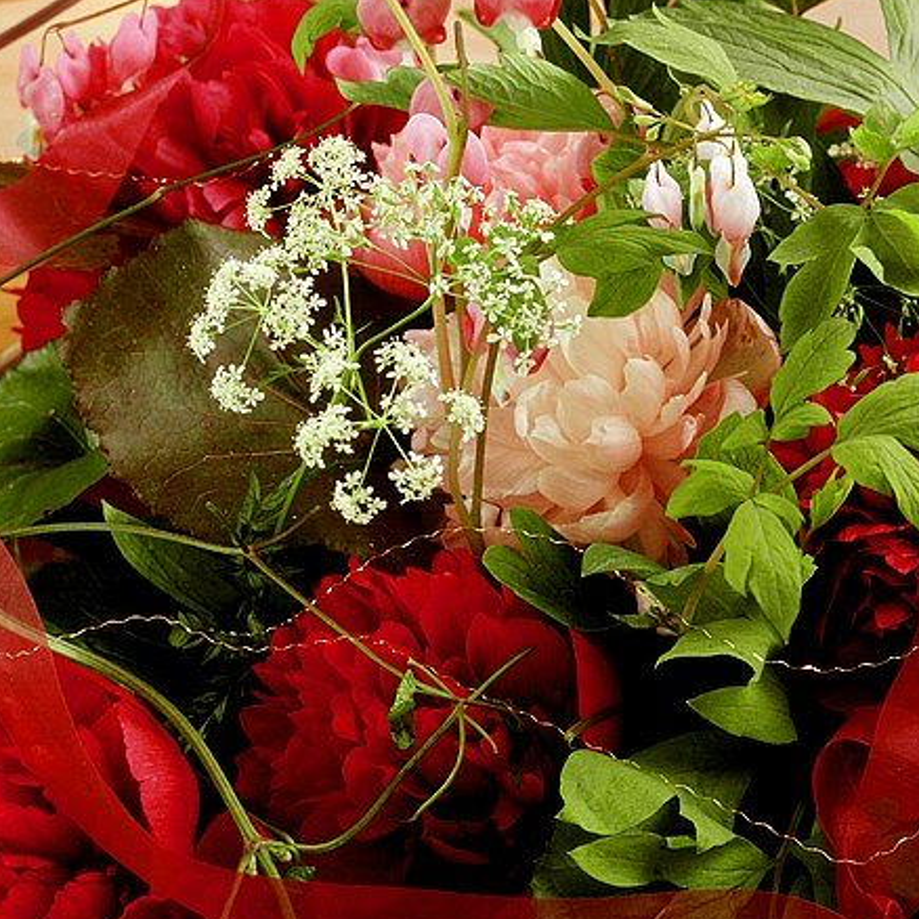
The physical width of the white umbel flower cluster located at x=401, y=368 comes out to 81 millimetres.
Relative to the camera, the white umbel flower cluster located at x=401, y=368 sits at a depth of 921 millimetres.
